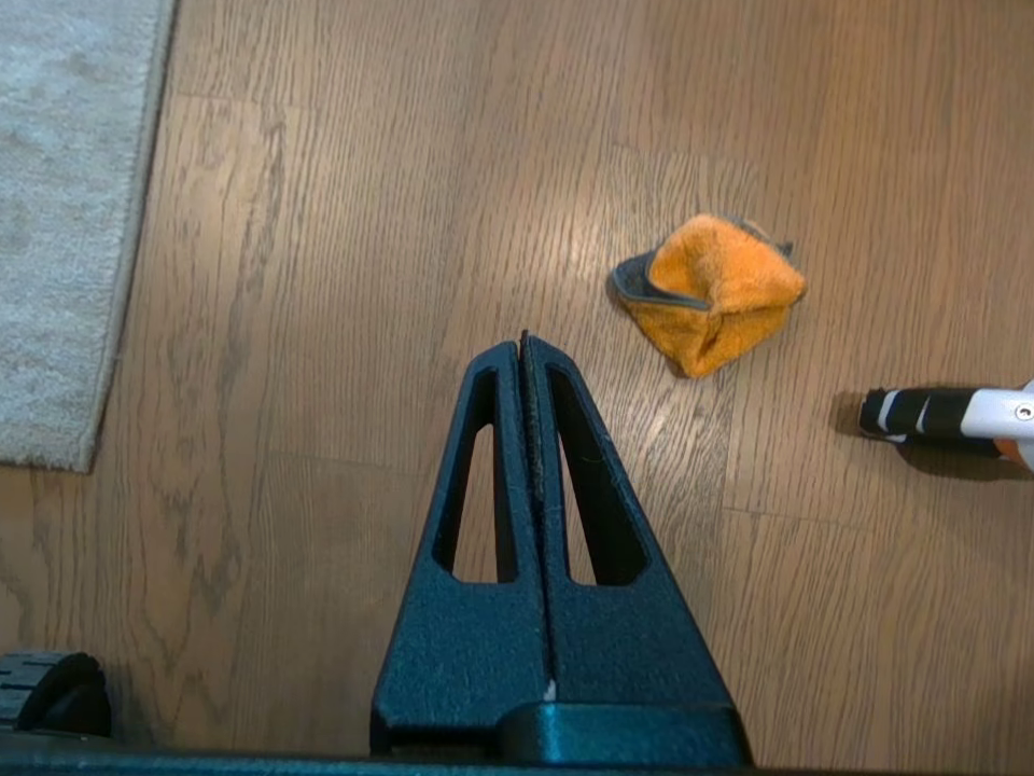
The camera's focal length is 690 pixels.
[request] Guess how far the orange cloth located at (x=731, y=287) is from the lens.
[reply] Roughly 51 cm from the viewpoint.
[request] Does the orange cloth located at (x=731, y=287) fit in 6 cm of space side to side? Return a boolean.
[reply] false
